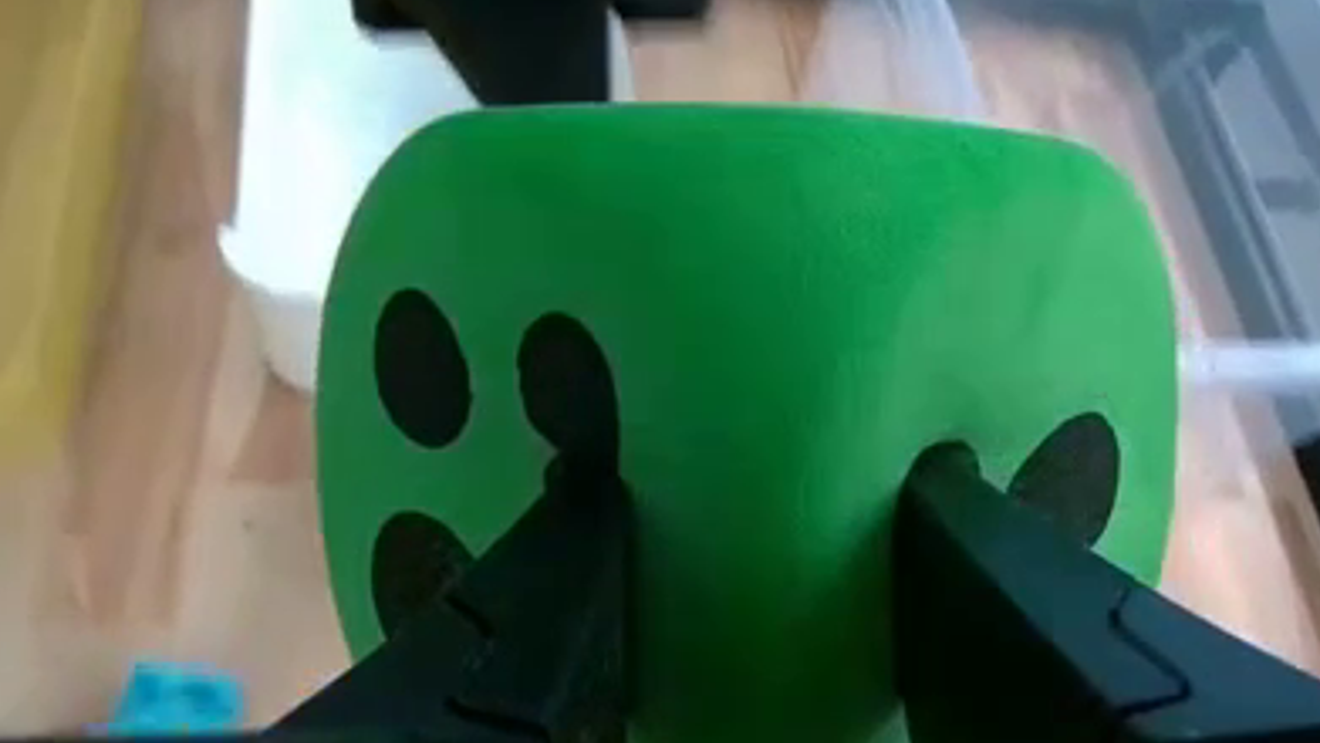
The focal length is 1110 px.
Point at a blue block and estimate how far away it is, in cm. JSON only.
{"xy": [183, 700], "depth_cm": 31.8}
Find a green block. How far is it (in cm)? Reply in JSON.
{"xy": [852, 285], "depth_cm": 8.9}
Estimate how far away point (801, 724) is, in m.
0.089
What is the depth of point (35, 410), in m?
0.343
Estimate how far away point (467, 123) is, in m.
0.107
